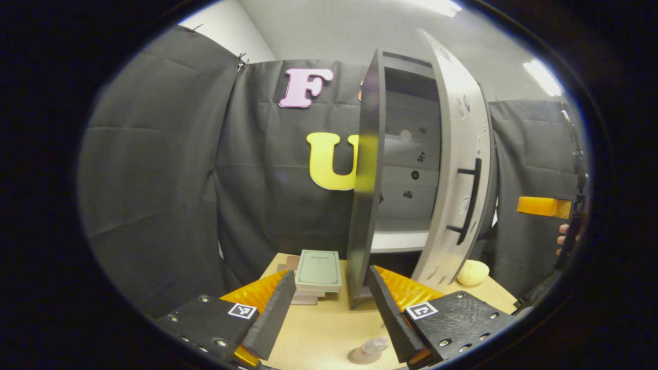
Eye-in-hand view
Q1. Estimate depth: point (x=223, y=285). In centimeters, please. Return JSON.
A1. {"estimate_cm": 72.5}

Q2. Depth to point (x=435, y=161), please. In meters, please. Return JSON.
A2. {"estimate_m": 0.674}

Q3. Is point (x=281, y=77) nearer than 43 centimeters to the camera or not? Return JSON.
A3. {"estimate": false}

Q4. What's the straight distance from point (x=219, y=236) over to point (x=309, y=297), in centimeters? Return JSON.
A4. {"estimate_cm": 70.6}

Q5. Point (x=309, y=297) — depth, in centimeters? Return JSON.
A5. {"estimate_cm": 52.9}

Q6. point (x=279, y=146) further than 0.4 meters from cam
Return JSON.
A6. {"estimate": true}

